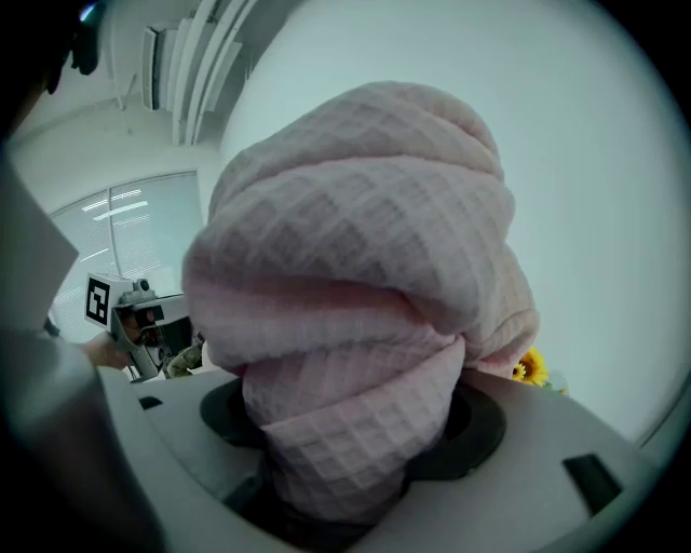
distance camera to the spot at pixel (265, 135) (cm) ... 66
